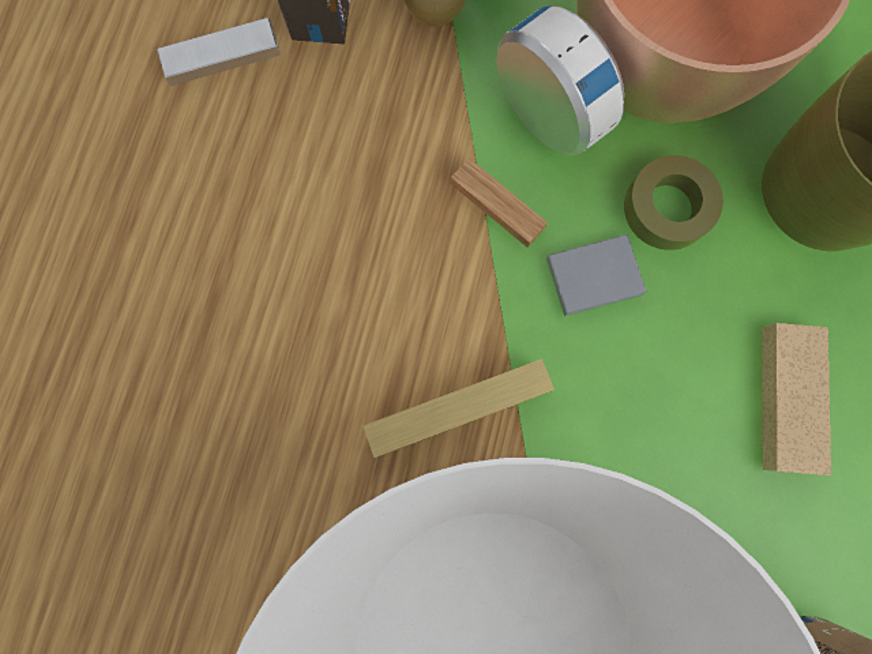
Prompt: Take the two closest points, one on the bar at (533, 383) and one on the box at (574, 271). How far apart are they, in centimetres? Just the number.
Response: 4

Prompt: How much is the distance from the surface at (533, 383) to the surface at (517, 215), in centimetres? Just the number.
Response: 11

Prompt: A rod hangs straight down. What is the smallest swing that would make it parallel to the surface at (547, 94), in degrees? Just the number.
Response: 0

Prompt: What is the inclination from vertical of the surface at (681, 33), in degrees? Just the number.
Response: 90

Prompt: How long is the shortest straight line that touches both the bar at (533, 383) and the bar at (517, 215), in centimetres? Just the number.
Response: 8

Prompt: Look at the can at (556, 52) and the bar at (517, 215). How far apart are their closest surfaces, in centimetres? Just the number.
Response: 4

